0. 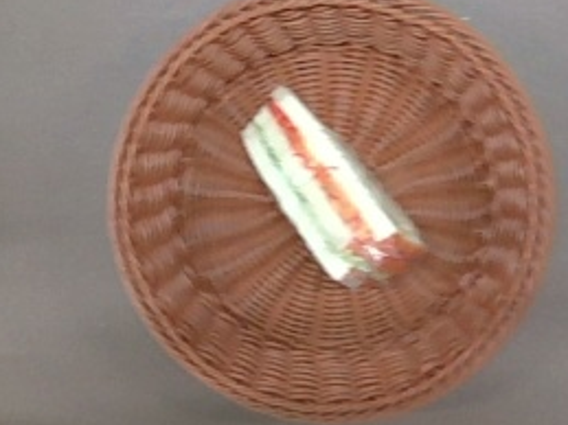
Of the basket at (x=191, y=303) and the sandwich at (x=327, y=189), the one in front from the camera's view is the sandwich.
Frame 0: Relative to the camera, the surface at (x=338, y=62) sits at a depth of 59 centimeters.
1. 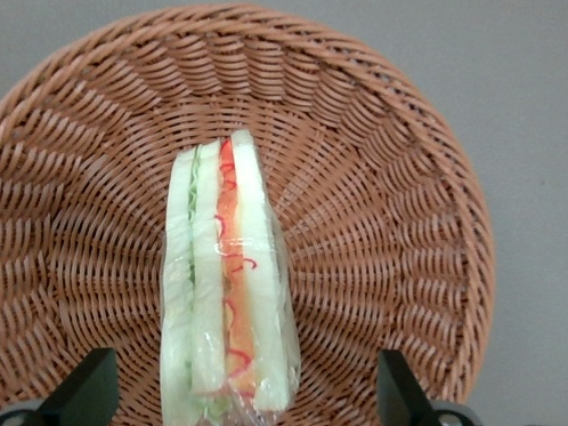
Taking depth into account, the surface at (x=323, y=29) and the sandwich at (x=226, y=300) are 14 centimeters apart.
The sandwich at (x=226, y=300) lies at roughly 18 centimeters from the camera.
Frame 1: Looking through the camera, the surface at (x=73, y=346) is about 28 centimeters away.
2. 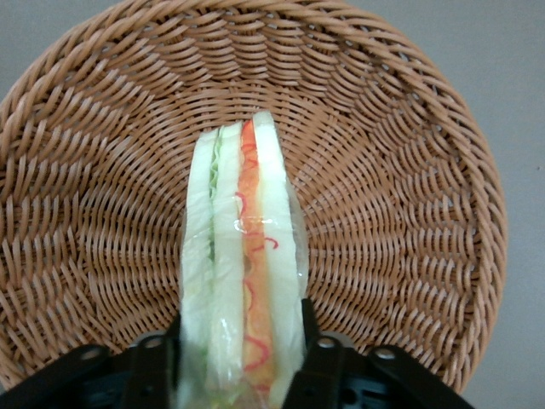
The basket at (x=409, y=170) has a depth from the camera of 21 centimeters.
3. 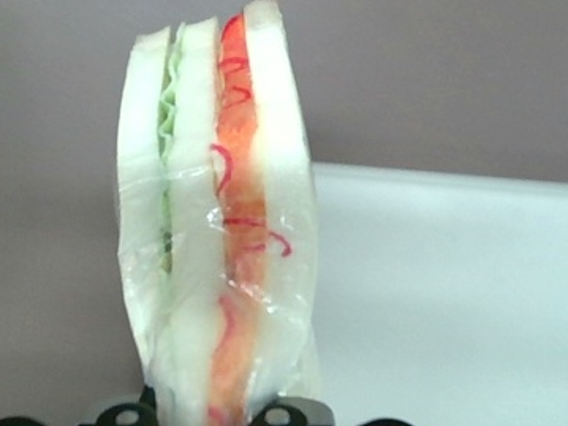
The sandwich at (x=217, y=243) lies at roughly 14 centimeters from the camera.
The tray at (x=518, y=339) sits 43 centimeters from the camera.
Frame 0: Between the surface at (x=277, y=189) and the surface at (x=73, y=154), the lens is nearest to the surface at (x=277, y=189).
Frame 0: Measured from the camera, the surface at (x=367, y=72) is 59 centimeters away.
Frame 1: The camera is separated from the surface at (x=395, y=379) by 12 centimeters.
